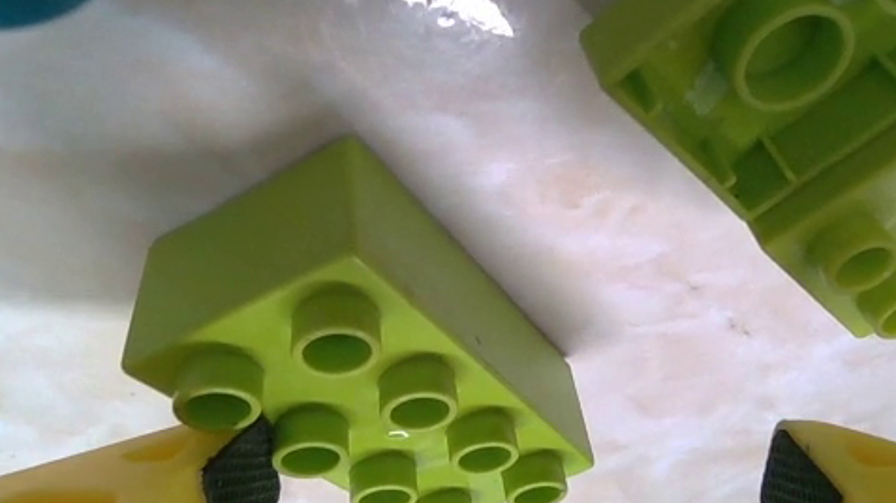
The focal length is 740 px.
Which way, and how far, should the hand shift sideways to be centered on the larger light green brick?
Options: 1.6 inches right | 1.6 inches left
1.6 inches right
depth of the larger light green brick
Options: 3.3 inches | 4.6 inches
3.3 inches
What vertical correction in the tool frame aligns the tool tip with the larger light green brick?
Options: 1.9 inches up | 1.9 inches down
1.9 inches up
